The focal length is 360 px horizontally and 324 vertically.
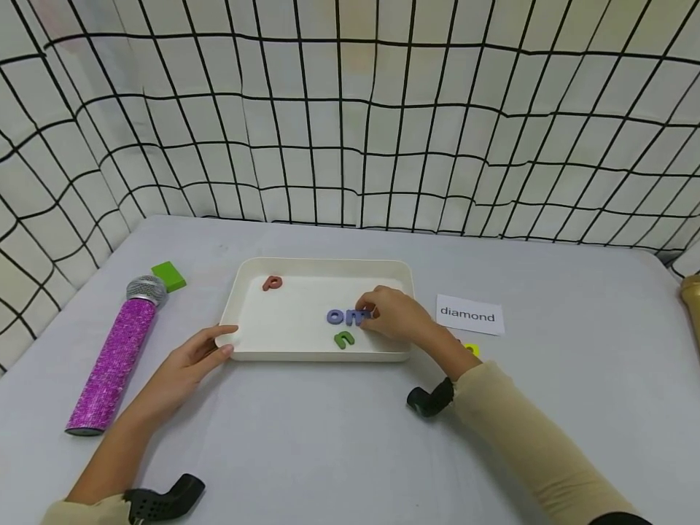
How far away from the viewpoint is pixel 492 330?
0.528m

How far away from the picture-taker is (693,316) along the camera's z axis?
53.8 cm

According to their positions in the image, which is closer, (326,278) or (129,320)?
(129,320)

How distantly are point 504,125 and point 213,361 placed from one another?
550 mm

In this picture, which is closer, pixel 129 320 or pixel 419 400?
pixel 419 400

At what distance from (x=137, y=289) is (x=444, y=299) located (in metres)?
0.455

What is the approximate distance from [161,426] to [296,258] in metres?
0.317

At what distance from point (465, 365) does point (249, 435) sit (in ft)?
0.856

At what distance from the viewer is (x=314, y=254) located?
620 mm

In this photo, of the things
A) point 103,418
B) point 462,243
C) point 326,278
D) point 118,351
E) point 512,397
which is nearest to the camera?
point 512,397

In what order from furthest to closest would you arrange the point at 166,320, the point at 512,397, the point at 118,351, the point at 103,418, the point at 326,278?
1. the point at 326,278
2. the point at 166,320
3. the point at 118,351
4. the point at 103,418
5. the point at 512,397

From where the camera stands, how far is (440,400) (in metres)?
0.405

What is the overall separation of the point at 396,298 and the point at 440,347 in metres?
0.088

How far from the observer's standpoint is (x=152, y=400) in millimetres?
367

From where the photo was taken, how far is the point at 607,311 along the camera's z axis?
21.35 inches

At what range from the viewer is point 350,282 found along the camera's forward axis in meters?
0.589

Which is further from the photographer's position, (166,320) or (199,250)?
(199,250)

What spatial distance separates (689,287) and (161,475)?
795mm

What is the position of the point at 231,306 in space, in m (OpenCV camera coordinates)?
(-0.177, 0.074, 0.543)

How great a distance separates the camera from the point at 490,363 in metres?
0.389

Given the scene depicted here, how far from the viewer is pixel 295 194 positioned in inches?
26.65

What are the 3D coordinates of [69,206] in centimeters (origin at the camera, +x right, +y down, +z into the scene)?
(-40.3, -9.0, 53.0)

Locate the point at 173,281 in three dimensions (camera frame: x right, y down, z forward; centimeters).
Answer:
(-27.2, 3.3, 56.2)
